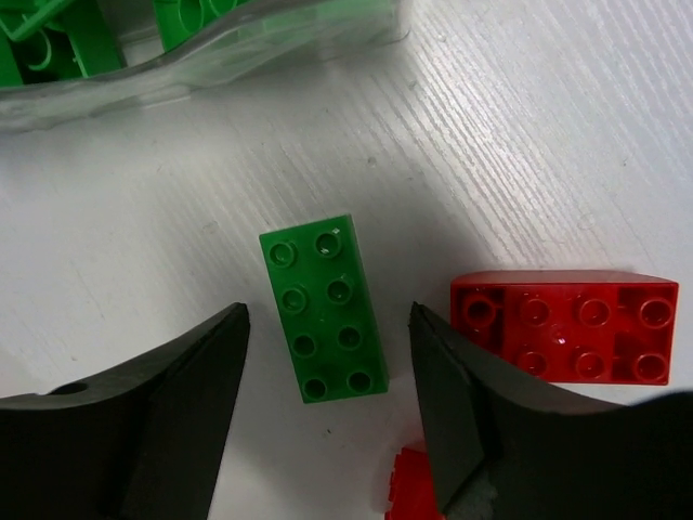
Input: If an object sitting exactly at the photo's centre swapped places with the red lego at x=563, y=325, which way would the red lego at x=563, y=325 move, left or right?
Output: left
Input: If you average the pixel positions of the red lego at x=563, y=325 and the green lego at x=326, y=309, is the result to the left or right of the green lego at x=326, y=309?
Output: right
